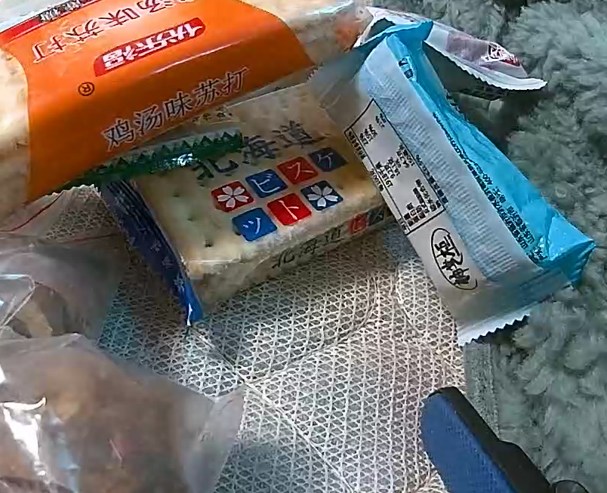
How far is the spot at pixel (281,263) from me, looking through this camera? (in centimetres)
12.1 centimetres
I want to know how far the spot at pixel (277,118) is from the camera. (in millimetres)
144 millimetres
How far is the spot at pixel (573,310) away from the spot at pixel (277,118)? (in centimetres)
10.3 centimetres
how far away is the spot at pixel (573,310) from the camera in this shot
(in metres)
0.103 metres
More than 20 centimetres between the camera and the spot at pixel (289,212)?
no
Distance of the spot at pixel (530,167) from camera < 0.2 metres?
yes
